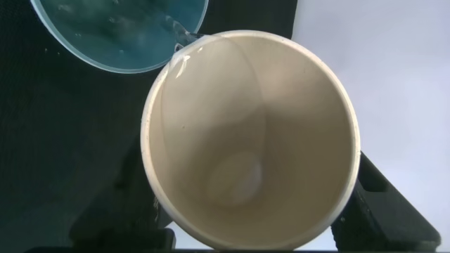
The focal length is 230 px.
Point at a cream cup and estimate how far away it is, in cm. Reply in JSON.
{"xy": [250, 133], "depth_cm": 12.4}
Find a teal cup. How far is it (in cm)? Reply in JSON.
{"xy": [120, 31], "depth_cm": 14.7}
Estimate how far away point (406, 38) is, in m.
0.36
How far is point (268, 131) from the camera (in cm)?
12.1
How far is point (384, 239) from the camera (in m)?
0.06
